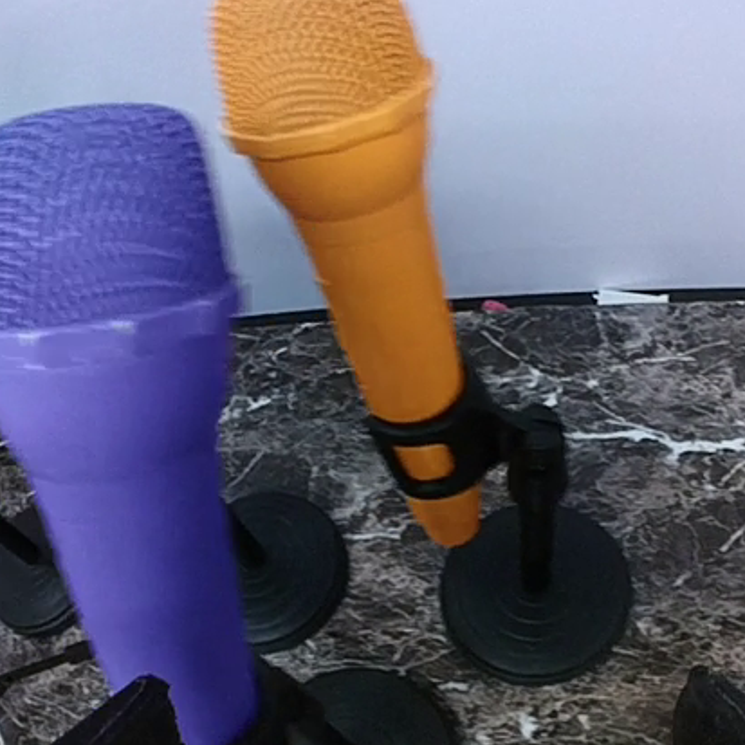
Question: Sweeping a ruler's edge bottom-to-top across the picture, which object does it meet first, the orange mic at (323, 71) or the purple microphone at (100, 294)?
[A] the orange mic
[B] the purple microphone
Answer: B

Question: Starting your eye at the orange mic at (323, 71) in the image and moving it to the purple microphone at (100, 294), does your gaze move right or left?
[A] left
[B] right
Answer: A

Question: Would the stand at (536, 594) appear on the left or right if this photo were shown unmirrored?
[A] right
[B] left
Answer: A

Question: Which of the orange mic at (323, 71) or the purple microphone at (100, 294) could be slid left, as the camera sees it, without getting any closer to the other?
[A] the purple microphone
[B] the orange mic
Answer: A

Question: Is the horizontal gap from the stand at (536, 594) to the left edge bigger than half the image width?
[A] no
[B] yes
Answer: B

